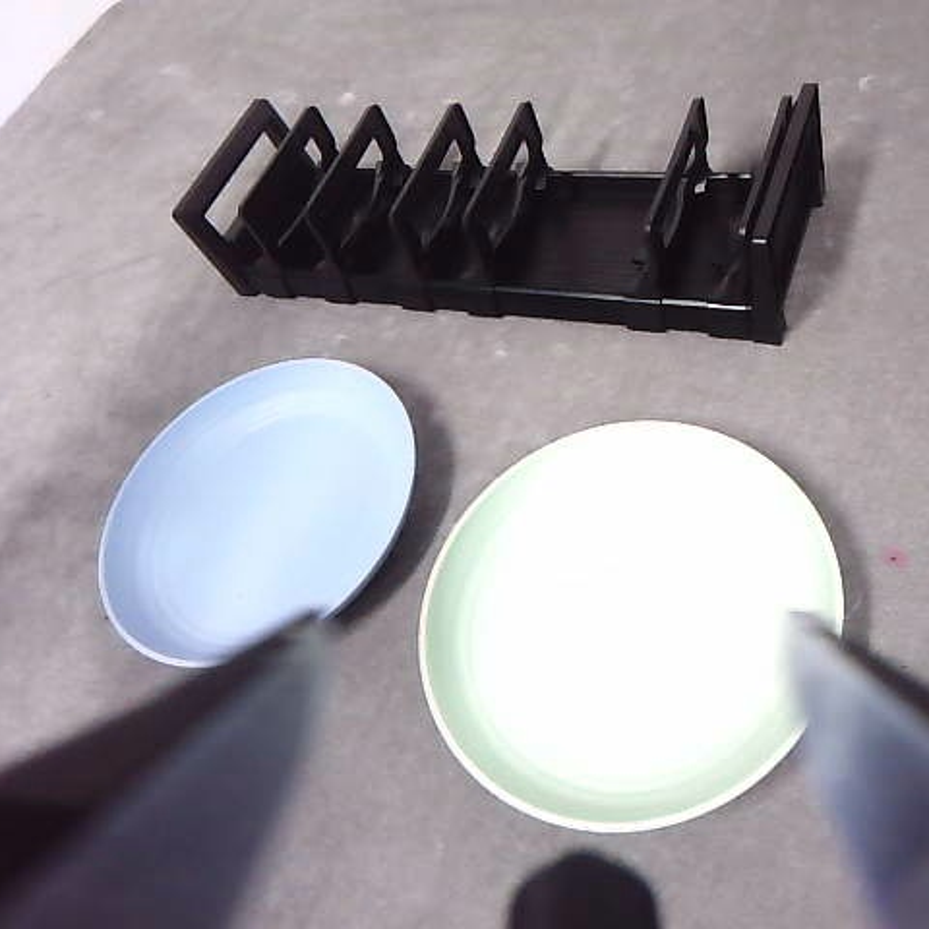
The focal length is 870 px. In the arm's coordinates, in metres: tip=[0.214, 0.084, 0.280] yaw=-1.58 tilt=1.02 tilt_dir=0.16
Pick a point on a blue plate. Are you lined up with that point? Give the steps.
Blue plate: at (262, 508)
Where the gripper would land if lowered vertically: (743, 916)
Error right in the picture ≈ -0.262 m
Error up in the picture ≈ 0.228 m
Picture right, in the arm's axes = (cos(yaw), sin(yaw)) = (cos(-1.58), sin(-1.58)) = (-0.009, -1.000)
Picture up, in the arm's axes = (-sin(yaw), cos(yaw)) = (1.000, -0.009)
Move = error right · picture right + error up · picture up = -0.262 · (-0.009, -1.000) + 0.228 · (1.000, -0.009) = (0.230, 0.260) m
Target = tip + move = (0.214, 0.084) + (0.230, 0.260) = (0.444, 0.344) m
Distance to move = √(0.230² + 0.260²) = 0.347 m
Lined up (within 0.02 m)? 0.347 ≥ 0.02, so no
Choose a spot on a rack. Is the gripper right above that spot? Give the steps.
Rack: at (688, 246)
Where the gripper would land if lowered vertically: (743, 916)
Error right in the picture ≈ 0.010 m (measured in the arm's xy plane; from this camera angle, the point appears left of the landing spot)
Error up in the picture ≈ 0.363 m
Picture right, in the arm's axes = (cos(yaw), sin(yaw)) = (cos(-1.58), sin(-1.58)) = (-0.009, -1.000)
Picture up, in the arm's axes = (-sin(yaw), cos(yaw)) = (1.000, -0.009)
Move = error right · picture right + error up · picture up = 0.010 · (-0.009, -1.000) + 0.363 · (1.000, -0.009) = (0.363, -0.013) m
Target = tip + move = (0.214, 0.084) + (0.363, -0.013) = (0.577, 0.071) m
Distance to move = √(0.363² + (-0.013)²) = 0.363 m
Lined up (within 0.02 m)? 0.363 ≥ 0.02, so no
